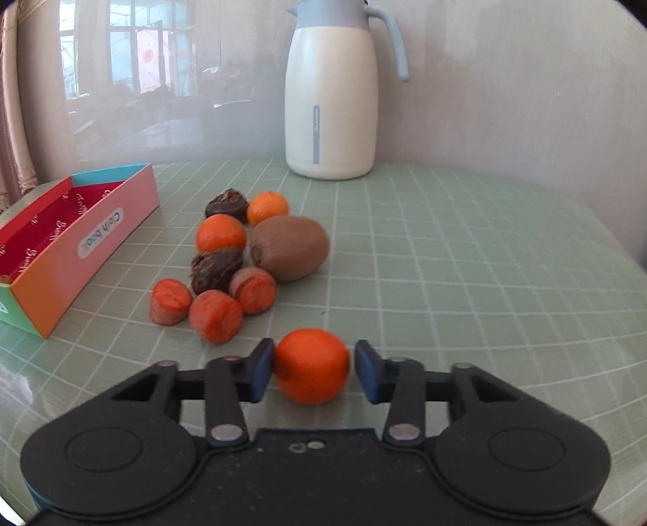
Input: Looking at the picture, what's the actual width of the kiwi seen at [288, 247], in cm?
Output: Something like 5.6 centimetres.
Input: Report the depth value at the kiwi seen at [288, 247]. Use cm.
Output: The kiwi seen at [288, 247] sits about 20.1 centimetres away.
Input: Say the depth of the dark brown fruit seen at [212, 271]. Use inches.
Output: The camera is 7.4 inches from the dark brown fruit seen at [212, 271].
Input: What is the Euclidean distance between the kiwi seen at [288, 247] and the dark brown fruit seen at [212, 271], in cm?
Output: Roughly 5.3 centimetres.
